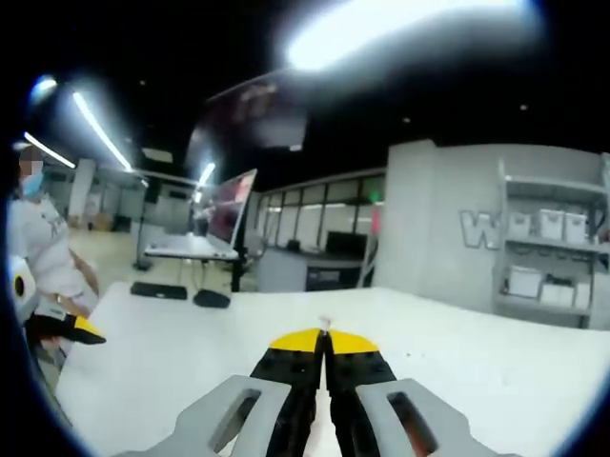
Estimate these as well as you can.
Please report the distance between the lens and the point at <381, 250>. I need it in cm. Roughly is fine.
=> 273
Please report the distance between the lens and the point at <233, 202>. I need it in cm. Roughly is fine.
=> 59
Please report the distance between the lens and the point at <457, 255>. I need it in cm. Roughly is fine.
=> 210
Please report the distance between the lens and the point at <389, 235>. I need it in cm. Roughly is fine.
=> 269
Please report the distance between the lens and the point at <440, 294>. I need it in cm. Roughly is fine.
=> 215
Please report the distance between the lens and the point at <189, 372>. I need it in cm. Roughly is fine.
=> 19
